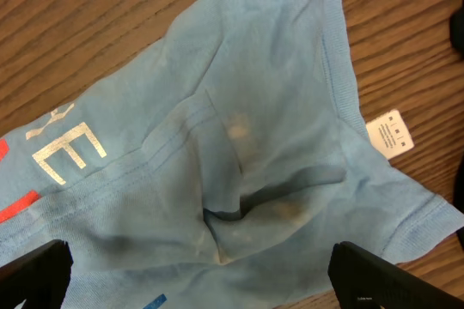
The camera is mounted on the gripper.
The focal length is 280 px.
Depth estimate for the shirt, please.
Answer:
About 159 mm
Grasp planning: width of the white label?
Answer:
About 23 mm
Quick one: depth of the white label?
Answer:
About 170 mm
